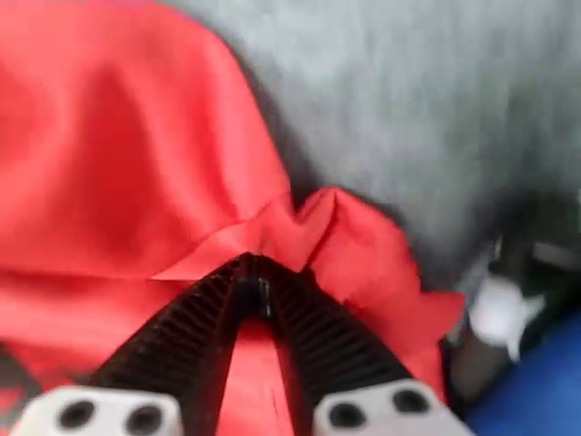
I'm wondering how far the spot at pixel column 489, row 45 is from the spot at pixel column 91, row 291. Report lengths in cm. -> 11.9
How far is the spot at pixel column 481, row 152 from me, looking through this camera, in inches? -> 3.8
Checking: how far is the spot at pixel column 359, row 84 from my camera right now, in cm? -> 8.8
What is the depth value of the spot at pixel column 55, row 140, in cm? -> 9.4
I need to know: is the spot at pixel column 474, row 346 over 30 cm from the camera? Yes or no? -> No
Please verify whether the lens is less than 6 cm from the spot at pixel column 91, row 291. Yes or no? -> No
